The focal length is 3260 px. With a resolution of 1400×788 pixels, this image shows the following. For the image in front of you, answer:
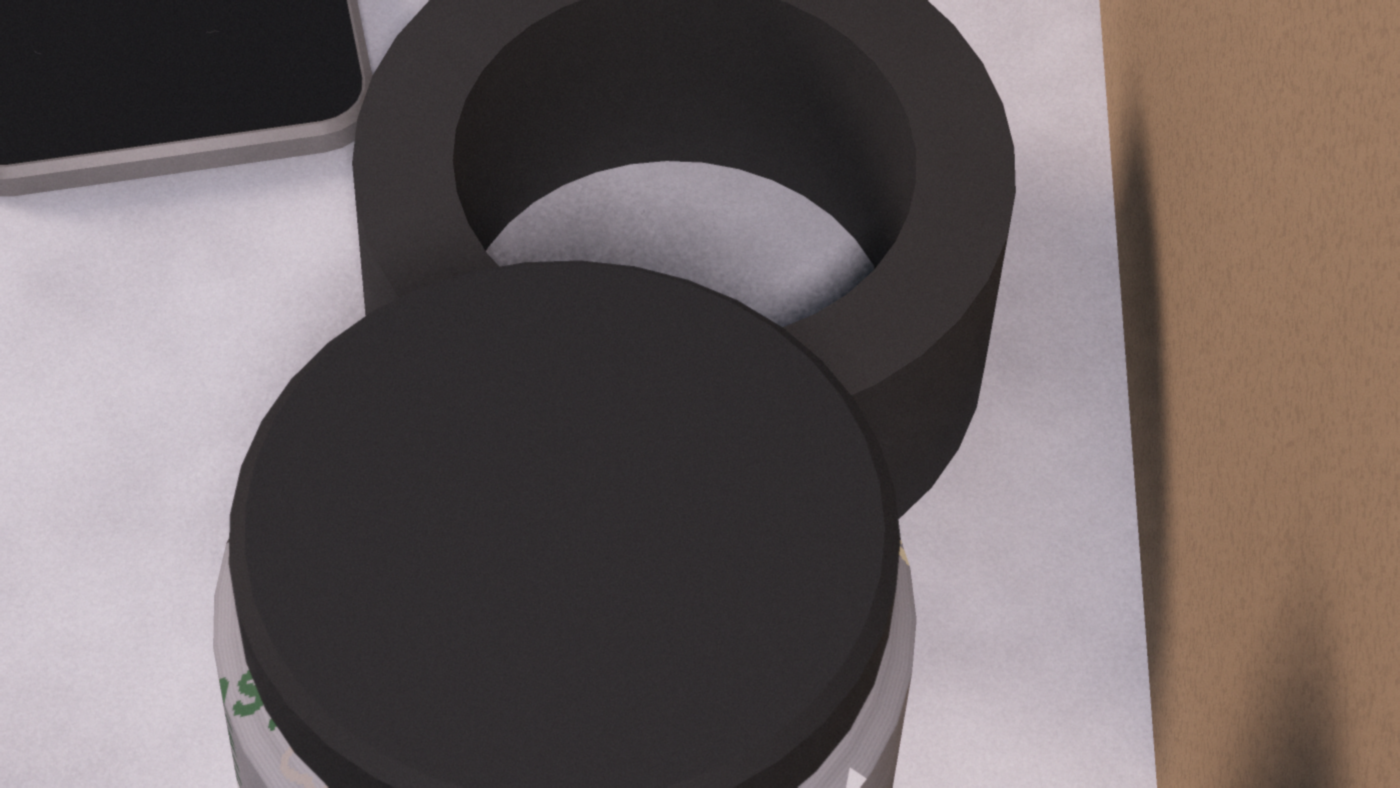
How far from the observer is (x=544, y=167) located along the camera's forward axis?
0.582 m

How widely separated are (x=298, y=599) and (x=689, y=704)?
46 mm

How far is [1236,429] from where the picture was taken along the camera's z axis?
46.3 centimetres

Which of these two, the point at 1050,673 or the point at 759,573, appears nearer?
the point at 759,573

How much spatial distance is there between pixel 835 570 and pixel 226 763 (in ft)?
0.577

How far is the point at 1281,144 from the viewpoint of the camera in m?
0.436

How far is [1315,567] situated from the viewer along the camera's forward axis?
1.330ft

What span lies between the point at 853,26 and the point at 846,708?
205mm

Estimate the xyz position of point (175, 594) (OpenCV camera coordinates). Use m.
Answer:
(-0.087, 0.033, 0.538)

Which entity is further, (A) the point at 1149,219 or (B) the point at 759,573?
(A) the point at 1149,219

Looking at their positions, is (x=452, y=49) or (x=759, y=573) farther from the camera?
(x=452, y=49)

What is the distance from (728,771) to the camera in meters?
0.360

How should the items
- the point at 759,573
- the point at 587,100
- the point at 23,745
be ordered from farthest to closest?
the point at 587,100 → the point at 23,745 → the point at 759,573

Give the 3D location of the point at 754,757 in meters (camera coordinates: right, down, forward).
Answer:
(0.006, 0.040, 0.361)

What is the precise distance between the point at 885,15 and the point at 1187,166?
67mm

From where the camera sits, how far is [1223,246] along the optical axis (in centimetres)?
47.8

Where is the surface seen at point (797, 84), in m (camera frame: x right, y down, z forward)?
(0.017, -0.054, 0.568)

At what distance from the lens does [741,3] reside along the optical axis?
55.7cm

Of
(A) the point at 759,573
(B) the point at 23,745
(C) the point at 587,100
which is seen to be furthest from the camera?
(C) the point at 587,100

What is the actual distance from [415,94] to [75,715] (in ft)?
0.379

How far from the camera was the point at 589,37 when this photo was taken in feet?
1.840

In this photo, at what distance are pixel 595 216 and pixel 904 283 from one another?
86mm

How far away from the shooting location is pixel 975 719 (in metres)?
0.529
